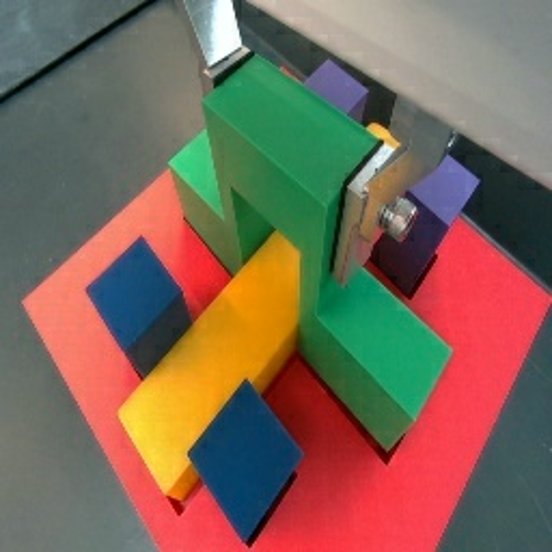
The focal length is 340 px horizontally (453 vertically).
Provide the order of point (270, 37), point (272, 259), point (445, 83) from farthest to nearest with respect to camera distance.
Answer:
point (270, 37)
point (272, 259)
point (445, 83)

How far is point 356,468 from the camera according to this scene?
0.551 ft

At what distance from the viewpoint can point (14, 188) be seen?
296 millimetres

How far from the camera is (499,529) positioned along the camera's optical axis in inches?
8.18

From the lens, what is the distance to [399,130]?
9.7 centimetres

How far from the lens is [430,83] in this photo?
0.216 feet

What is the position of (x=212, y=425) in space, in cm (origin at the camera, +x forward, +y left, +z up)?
(12.1, 2.1, -4.1)

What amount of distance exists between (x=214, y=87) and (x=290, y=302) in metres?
0.082

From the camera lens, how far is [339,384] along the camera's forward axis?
17.0cm

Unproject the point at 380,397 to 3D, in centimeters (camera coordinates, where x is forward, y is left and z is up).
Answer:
(14.5, -4.8, -4.0)

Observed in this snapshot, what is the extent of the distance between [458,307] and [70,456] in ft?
0.840

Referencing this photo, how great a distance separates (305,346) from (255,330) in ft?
0.097

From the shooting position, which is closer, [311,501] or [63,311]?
[311,501]

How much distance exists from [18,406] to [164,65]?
0.274 metres

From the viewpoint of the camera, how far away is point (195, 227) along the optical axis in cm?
21.5

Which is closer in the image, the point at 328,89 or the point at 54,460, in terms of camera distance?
the point at 328,89

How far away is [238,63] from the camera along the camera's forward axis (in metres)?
0.139

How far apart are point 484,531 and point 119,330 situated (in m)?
0.231

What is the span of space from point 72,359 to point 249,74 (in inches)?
5.88

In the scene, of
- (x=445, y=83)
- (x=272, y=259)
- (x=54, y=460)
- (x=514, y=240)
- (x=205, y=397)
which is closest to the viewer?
(x=445, y=83)

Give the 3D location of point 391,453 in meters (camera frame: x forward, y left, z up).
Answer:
(0.177, -0.064, -0.071)

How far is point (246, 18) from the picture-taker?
1.260 ft

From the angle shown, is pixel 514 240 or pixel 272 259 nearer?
pixel 272 259
